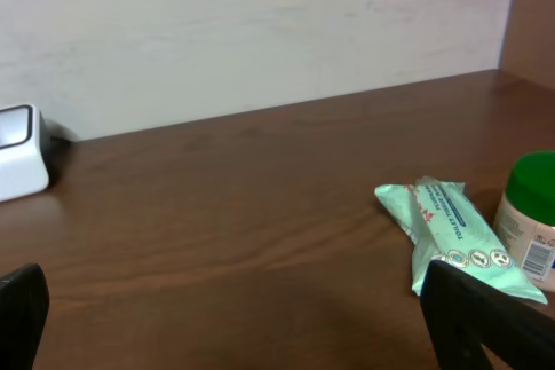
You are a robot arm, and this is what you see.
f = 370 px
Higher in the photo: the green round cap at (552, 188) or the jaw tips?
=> The green round cap at (552, 188).
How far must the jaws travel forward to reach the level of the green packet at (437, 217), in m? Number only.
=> 0.181
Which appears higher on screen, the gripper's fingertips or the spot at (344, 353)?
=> The gripper's fingertips.
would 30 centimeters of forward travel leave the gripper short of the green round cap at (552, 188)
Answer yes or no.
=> No.
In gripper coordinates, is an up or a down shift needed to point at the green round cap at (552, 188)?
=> down
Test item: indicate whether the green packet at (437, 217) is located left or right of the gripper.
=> right
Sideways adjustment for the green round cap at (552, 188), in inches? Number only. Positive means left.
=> -8.6
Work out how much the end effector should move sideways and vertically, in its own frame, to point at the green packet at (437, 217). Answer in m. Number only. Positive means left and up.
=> -0.165, -0.092
